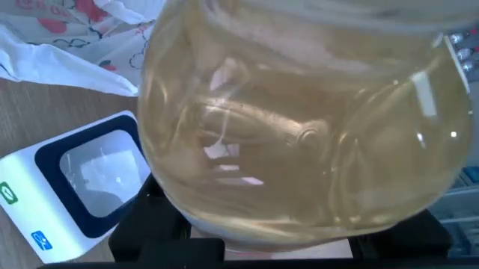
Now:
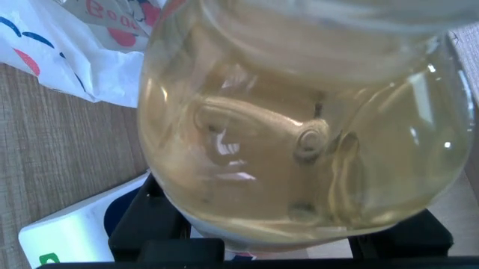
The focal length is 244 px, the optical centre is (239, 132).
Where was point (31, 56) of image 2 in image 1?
out of view
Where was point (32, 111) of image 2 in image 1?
out of view
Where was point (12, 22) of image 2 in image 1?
out of view
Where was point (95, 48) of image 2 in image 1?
[13, 43]
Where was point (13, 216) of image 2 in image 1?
out of view
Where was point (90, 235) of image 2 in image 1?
[26, 168]
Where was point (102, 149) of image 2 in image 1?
[43, 117]
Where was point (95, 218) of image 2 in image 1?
[29, 158]
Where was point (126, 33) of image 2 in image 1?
[56, 22]
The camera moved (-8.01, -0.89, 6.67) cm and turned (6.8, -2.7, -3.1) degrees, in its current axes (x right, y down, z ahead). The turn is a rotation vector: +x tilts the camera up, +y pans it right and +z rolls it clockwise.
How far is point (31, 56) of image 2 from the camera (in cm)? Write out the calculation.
Same point in image 1: out of view, so can't triangulate
Depth ~ 10.4 cm
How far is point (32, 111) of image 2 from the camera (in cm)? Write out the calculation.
Same point in image 1: out of view, so can't triangulate
Depth ~ 15.1 cm
